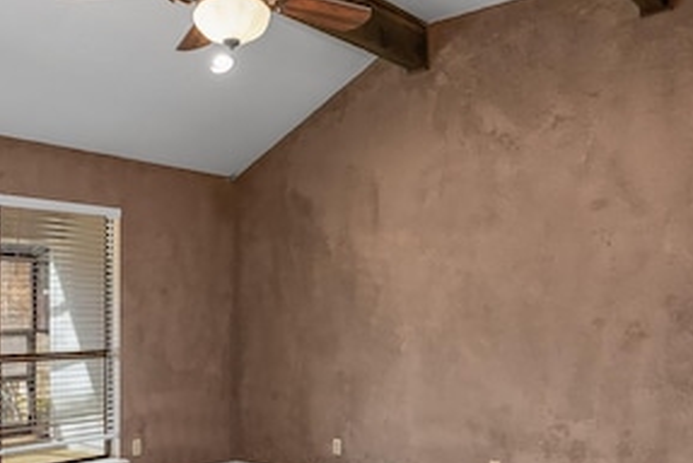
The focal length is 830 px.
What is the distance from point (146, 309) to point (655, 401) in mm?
3394

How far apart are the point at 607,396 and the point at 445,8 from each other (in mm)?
2573

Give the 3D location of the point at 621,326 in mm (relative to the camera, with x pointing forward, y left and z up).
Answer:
(4933, -1527, -554)

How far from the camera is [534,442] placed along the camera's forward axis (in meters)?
5.16

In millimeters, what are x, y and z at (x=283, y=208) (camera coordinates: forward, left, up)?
(6437, 495, 167)

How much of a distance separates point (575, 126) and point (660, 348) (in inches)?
53.6

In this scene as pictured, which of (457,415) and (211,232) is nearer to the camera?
(457,415)

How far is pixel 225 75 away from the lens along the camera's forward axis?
5.41 m

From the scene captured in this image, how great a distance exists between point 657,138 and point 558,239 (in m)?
0.75

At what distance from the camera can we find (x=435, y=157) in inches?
225

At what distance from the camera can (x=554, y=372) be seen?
514 centimetres

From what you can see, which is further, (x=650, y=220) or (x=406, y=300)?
(x=406, y=300)

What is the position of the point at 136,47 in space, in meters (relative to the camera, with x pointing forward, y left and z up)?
(4.77, 1.21, 1.05)

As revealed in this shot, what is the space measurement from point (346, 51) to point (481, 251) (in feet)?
5.24

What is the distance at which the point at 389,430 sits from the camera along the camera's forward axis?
5.74m

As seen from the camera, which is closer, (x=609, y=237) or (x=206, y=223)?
(x=609, y=237)

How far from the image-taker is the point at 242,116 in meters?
5.97

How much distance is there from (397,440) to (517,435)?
86 cm

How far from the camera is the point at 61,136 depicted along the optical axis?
5371 mm

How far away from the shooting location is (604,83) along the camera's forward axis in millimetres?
5108

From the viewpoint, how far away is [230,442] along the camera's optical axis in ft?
21.5
